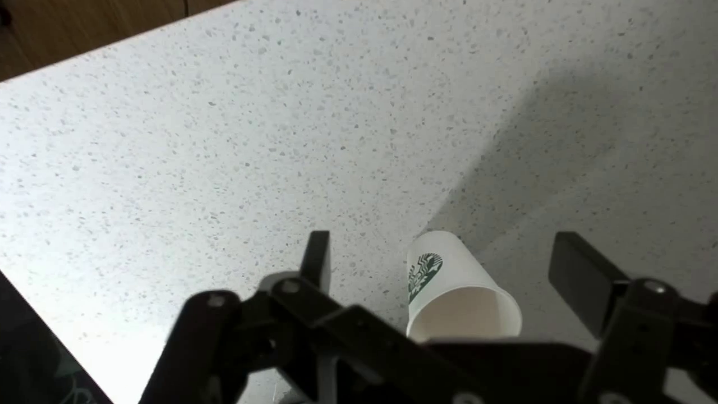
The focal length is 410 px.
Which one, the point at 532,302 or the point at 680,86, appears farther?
the point at 532,302

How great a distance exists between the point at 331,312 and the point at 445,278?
0.19 meters

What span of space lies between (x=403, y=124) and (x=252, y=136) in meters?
0.12

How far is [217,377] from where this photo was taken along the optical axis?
0.279 ft

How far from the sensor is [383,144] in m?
0.33

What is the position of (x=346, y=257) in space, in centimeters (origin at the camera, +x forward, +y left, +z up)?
(36.9, 1.5, -4.8)

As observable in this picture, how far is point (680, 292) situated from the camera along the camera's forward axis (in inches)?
16.19

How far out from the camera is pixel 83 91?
0.957 ft

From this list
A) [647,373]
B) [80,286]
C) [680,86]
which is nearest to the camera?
[647,373]

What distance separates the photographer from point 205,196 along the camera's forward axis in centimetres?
33.4

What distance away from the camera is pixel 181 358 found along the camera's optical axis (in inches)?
3.45

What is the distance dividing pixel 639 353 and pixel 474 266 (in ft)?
0.72

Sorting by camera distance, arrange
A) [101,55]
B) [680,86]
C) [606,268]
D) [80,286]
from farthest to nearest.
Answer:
[80,286] → [680,86] → [101,55] → [606,268]

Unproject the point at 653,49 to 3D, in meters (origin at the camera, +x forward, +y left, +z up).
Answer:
(0.307, -0.216, 0.116)

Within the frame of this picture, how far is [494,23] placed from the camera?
292 millimetres

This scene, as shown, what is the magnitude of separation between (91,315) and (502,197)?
1.258ft

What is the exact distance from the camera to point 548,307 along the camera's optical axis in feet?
1.33

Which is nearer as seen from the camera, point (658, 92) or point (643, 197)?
point (658, 92)

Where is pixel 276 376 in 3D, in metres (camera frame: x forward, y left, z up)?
(0.419, 0.088, -0.175)

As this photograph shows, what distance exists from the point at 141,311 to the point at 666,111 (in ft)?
1.57

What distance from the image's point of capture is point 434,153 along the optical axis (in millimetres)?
333

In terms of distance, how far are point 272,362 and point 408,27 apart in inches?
9.76
